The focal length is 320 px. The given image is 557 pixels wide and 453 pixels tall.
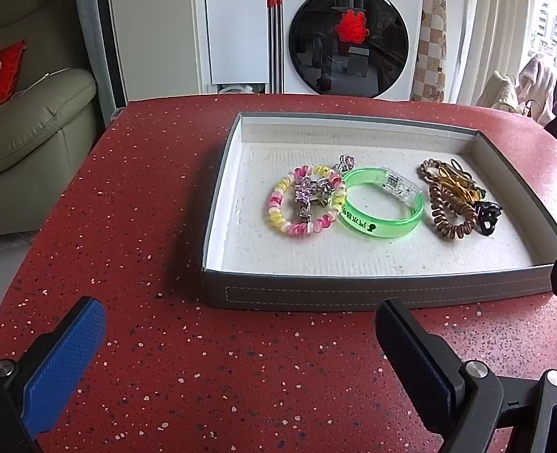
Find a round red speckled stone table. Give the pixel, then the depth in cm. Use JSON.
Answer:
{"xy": [183, 372], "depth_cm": 16.3}

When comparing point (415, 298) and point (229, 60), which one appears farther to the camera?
point (229, 60)

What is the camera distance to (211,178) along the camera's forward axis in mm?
297

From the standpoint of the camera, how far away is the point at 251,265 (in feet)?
0.72

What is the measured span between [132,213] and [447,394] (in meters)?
0.26

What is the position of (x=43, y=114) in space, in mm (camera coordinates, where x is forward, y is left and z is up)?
(613, 574, 273)

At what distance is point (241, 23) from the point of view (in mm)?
1054

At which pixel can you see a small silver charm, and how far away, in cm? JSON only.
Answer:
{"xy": [307, 191], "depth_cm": 26.2}

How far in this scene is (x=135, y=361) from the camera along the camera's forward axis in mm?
165

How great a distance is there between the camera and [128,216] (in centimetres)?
25.6

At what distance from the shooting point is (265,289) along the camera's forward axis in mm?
178

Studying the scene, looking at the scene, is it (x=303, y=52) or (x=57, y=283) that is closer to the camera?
(x=57, y=283)

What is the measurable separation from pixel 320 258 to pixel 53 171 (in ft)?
2.69

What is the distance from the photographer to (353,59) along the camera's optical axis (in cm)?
114.4

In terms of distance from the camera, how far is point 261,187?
28.3cm

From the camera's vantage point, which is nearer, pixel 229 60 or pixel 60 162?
pixel 60 162

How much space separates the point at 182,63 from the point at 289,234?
0.85m

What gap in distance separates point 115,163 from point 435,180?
1.078 ft

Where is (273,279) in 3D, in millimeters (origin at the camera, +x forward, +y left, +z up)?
(171, 2, -28)
